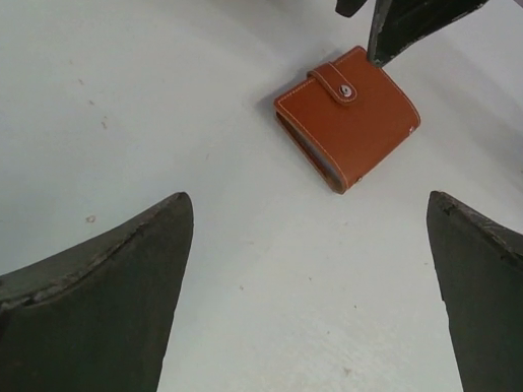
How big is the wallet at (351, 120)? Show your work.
Real size: about 8.2 cm
Edges: (311, 71), (383, 159)
Apparent size = sqrt((383 - 311)^2 + (159 - 71)^2) = 114 px
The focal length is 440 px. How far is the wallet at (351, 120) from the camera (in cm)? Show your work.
Distance = focal length * real size / apparent size = 440 * 8.2 / 114 = 31.6 cm
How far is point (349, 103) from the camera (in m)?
0.313
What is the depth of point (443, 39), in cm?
44.1
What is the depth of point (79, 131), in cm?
24.3
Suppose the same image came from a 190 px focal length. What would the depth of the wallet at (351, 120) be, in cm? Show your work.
Distance = focal length * real size / apparent size = 190 * 8.2 / 114 = 13.7 cm
